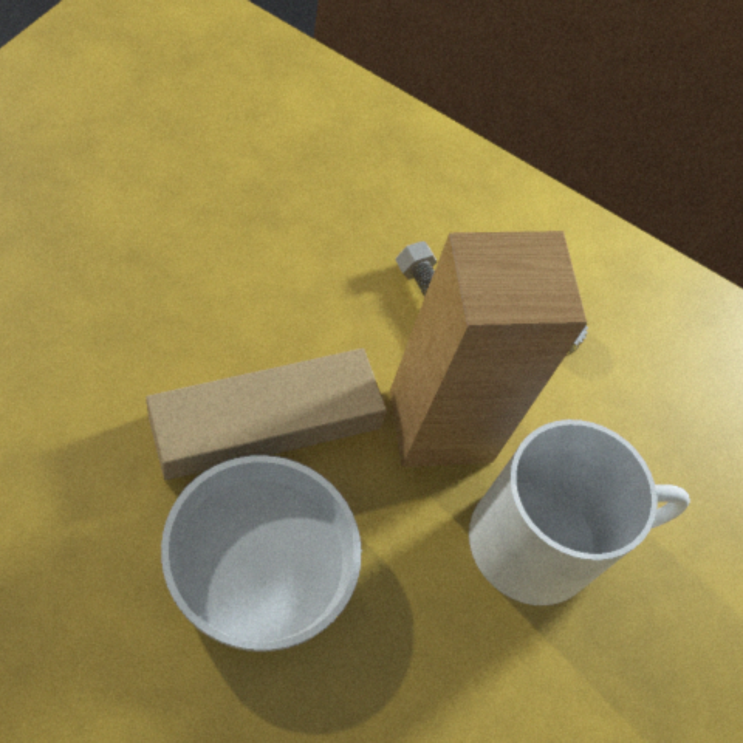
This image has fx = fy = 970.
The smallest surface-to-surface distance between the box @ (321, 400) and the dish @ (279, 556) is 0.7 centimeters.
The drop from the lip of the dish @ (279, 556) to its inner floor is 1.9 centimeters.
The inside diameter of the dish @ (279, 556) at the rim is 11.2 centimeters.
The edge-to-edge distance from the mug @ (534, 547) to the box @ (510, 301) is 1.6 centimeters.
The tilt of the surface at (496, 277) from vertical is 90 degrees.
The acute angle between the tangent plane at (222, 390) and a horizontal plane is 0 degrees.
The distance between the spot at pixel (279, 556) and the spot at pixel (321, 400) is 10.4 centimeters.
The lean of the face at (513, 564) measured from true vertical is 0 degrees.
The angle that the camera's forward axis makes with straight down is 30 degrees.
